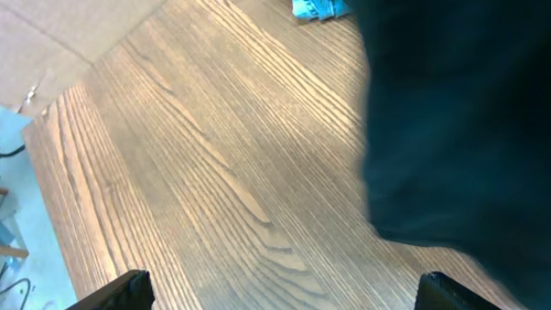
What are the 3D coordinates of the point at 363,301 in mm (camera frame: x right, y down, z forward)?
(87, 144, 348)

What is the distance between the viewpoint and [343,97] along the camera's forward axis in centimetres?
44.5

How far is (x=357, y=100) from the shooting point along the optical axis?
43.5 cm

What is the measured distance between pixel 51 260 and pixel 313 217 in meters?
1.74

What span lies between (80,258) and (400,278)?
41.9 centimetres

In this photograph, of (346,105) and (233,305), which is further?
(346,105)

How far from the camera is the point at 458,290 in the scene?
0.08 m

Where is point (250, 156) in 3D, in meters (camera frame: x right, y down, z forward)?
(-0.031, 0.001, 0.459)

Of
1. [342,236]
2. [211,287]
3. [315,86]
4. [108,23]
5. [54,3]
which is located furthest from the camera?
[108,23]

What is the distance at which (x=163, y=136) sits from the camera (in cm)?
52.7

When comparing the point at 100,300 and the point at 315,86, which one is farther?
the point at 315,86

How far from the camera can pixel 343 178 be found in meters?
0.40

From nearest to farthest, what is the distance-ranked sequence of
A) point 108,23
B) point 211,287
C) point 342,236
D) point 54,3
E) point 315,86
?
1. point 342,236
2. point 211,287
3. point 315,86
4. point 54,3
5. point 108,23

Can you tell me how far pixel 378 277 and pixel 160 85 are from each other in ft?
1.40

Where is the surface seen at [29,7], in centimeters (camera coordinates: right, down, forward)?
(-37.3, -22.4, 54.7)

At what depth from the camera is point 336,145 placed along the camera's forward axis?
1.387 ft

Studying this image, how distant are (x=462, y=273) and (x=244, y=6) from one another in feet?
1.58

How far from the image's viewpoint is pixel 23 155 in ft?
6.83

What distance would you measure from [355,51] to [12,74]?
0.56 metres

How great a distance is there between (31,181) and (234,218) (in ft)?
6.57

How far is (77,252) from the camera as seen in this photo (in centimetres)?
50.1

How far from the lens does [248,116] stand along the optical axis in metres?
0.48

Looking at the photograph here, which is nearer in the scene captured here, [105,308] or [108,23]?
[105,308]
